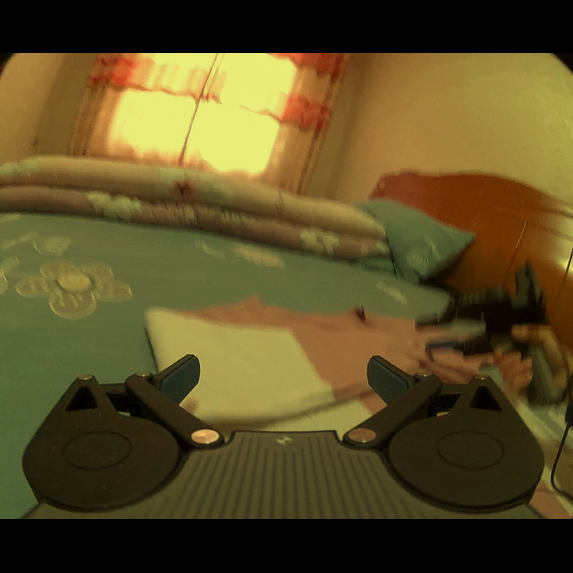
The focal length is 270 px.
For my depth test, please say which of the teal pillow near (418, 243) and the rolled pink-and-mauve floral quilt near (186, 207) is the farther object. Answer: The teal pillow.
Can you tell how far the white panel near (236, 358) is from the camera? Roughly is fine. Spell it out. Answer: Twenty-four centimetres.
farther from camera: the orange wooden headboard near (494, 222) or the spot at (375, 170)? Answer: The spot at (375, 170).
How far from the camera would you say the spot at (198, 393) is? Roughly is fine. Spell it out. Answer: Eighteen centimetres.
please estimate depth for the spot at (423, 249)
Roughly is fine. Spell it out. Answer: Ninety-eight centimetres.
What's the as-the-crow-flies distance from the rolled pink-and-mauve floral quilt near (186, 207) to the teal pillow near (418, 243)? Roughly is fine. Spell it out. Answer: Ninety centimetres.
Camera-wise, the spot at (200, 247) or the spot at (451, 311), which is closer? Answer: The spot at (451, 311).
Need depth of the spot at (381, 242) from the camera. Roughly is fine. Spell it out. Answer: One hundred eight centimetres.
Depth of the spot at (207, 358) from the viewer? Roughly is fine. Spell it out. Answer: Twenty-two centimetres.
